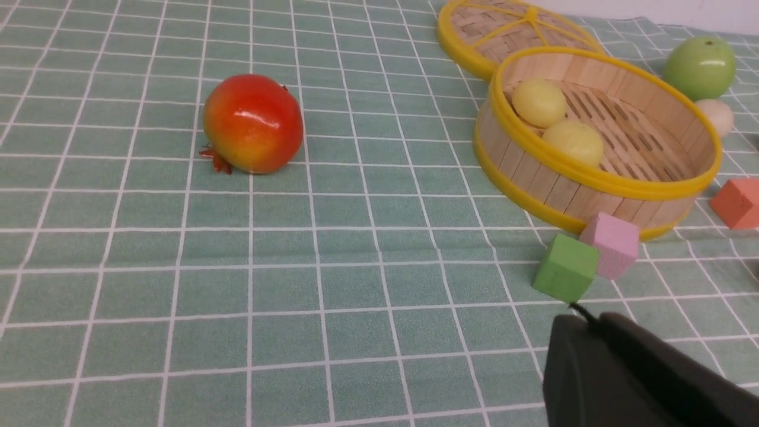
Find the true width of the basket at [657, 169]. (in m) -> 0.19
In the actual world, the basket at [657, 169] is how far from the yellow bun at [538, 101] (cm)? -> 13
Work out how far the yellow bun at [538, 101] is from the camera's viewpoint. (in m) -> 0.50
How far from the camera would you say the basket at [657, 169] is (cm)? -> 50
